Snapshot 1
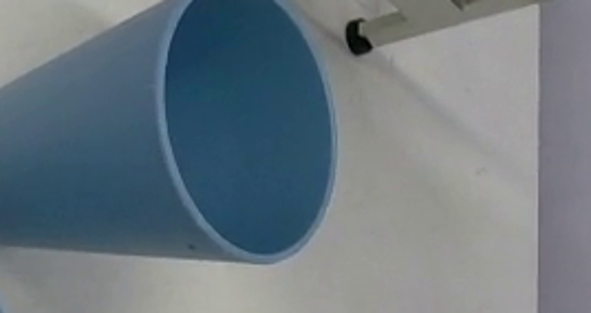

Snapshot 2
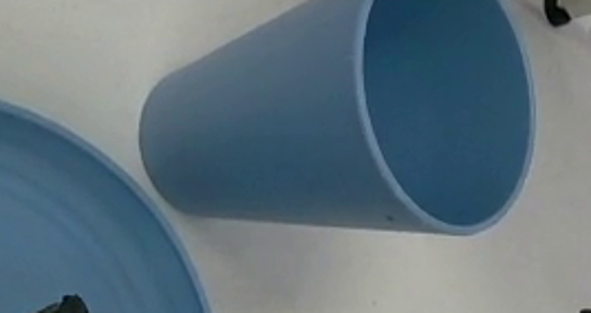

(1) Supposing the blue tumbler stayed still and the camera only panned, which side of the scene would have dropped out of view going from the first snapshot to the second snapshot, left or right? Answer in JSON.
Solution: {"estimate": "right"}
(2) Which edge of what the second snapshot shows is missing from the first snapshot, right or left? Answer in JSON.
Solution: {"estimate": "left"}
